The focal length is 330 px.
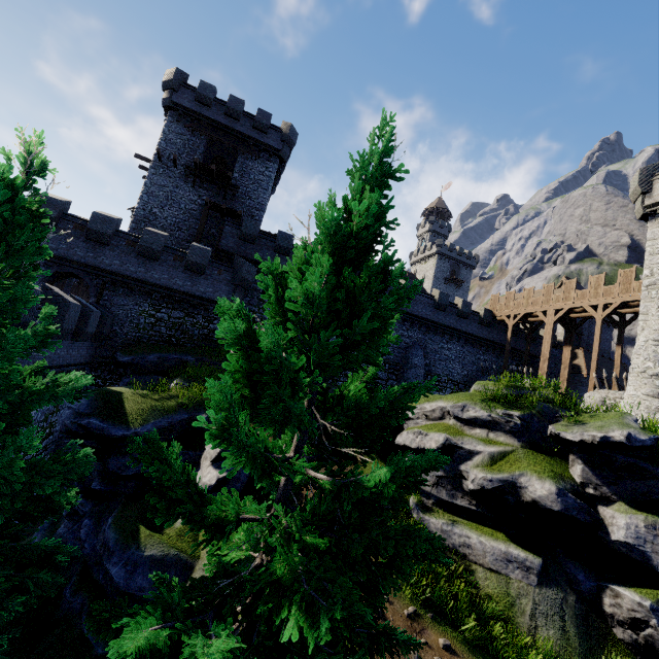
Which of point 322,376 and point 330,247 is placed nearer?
point 330,247

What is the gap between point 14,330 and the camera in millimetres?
5000

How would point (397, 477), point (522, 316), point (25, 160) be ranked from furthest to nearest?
point (522, 316), point (25, 160), point (397, 477)

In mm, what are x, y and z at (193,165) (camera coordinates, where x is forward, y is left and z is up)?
(28344, 11736, 14128)

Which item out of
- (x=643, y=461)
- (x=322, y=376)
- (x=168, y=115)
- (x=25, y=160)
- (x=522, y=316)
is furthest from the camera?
(x=522, y=316)

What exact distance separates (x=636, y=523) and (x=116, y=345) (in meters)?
26.8

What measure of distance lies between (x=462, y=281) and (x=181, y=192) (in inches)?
2315

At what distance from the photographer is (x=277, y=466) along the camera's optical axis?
418 centimetres

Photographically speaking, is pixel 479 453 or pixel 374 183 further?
pixel 479 453

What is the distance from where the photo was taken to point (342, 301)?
432 cm

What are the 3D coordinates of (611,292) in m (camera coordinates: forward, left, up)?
(25.33, -21.65, 2.81)

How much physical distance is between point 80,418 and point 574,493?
710 inches

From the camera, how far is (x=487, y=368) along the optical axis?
33656 millimetres

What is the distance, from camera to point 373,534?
3.83 m

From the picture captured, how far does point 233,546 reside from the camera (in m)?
5.23

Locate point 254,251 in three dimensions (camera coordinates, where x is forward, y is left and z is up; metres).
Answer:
(27.66, 6.27, 6.53)

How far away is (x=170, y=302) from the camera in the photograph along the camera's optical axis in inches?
910

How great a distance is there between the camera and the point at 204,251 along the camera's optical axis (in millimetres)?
23141

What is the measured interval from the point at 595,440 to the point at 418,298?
23.2 m

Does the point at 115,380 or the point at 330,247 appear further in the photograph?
the point at 115,380

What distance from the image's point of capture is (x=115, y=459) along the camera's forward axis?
1234cm

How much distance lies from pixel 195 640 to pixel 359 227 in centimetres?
463

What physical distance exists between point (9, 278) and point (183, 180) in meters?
25.9
